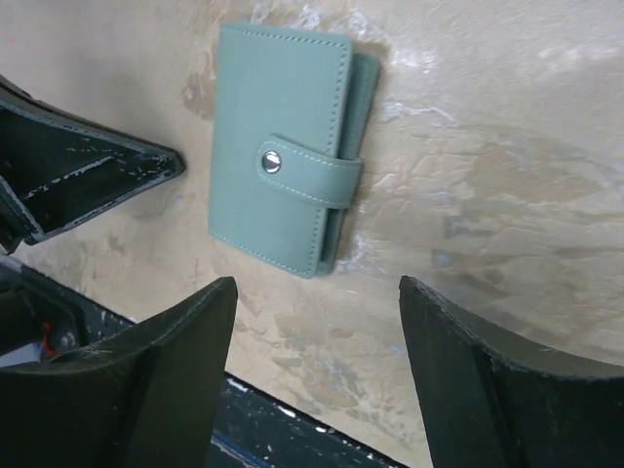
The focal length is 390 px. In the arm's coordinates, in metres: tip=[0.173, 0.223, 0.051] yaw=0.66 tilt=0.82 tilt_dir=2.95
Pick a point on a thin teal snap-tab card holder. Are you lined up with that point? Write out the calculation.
Thin teal snap-tab card holder: pixel (295, 90)
Spot straight below the gripper: (366, 257)
Error right in the image ≈ -0.024 m
Error up in the image ≈ 0.074 m
Image right, in the arm's axes = (cos(yaw), sin(yaw)) = (cos(0.66), sin(0.66)) = (0.790, 0.613)
Image up, in the arm's axes = (-sin(yaw), cos(yaw)) = (-0.613, 0.790)
Move = error right * image right + error up * image up = -0.024 * (0.790, 0.613) + 0.074 * (-0.613, 0.790) = (-0.064, 0.044) m
New position = tip + move = (0.173, 0.223) + (-0.064, 0.044) = (0.109, 0.267) m
Distance to move = sqrt((-0.064)^2 + 0.044^2) = 0.078 m
Lined up (within 0.02 m)? 0.078 >= 0.02, so no
